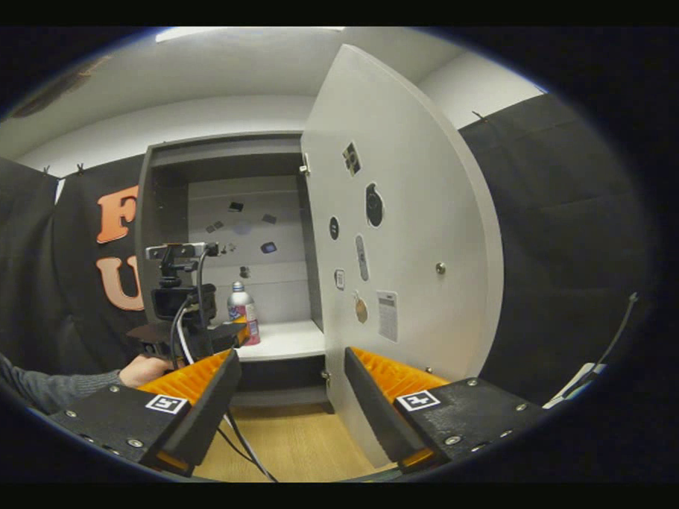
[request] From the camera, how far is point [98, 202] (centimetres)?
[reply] 54.5 centimetres
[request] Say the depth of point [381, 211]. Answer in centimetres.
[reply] 23.1 centimetres
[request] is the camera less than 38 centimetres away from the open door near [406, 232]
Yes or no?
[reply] yes
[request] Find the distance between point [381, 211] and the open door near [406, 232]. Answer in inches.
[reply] 1.8 inches
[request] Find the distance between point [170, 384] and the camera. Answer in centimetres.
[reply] 7.4 centimetres
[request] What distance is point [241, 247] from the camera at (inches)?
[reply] 31.6 inches
